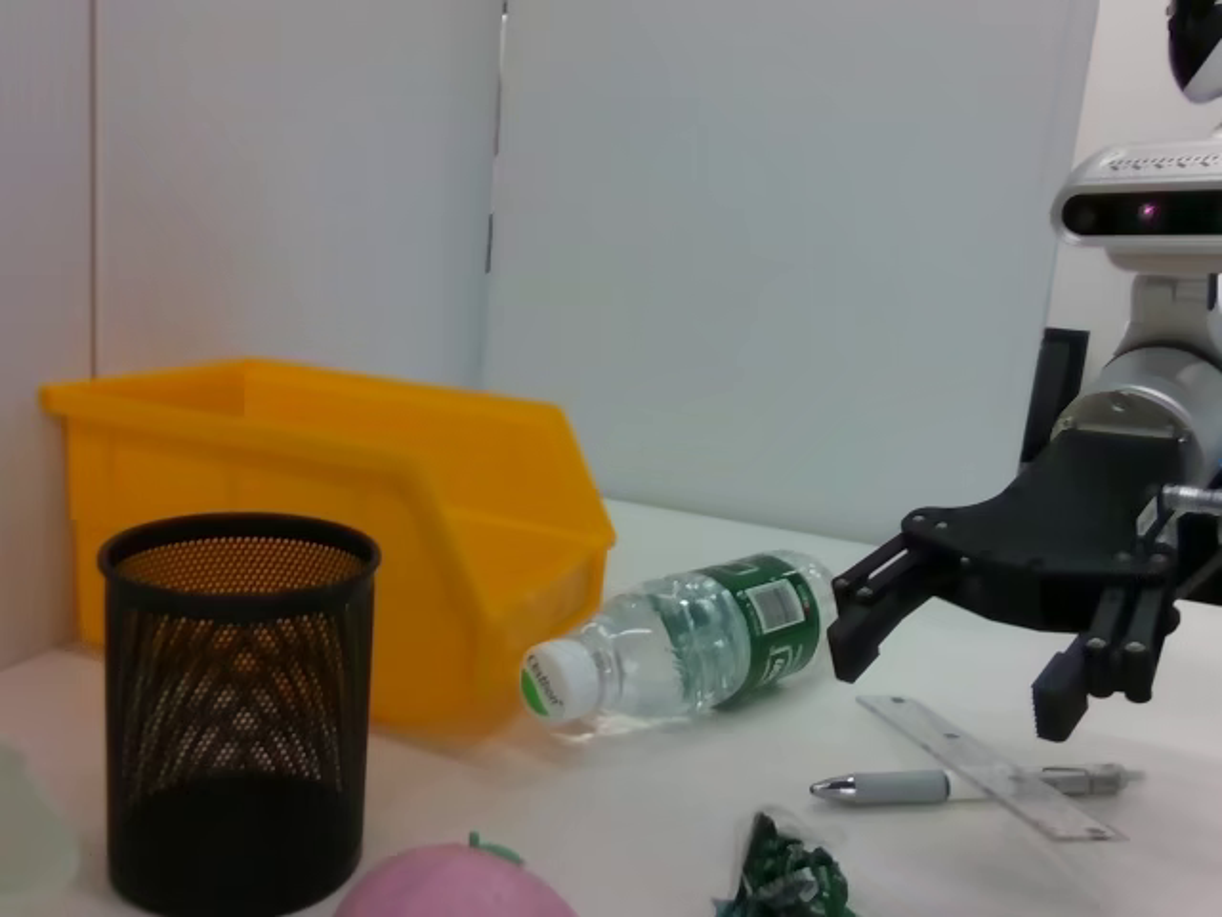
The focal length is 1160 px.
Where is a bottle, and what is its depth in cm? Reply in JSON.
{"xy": [688, 640], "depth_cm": 48.5}
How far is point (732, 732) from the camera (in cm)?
50.2
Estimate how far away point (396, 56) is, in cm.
72.1
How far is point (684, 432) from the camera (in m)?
0.869
